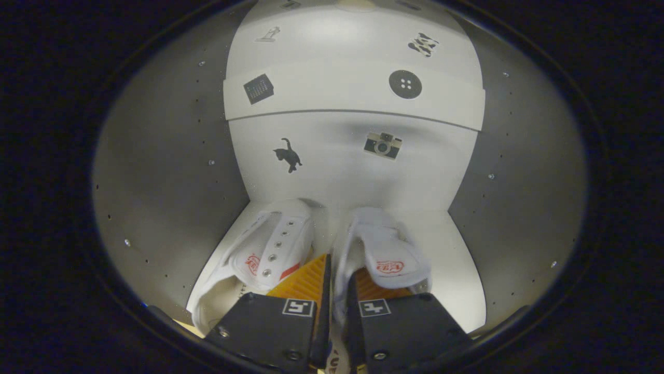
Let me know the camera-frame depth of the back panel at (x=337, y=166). Around 0.215 m.
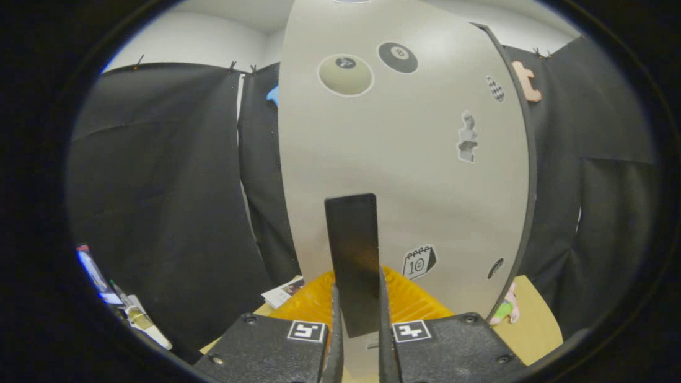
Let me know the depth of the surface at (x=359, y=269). Around 0.136 m.
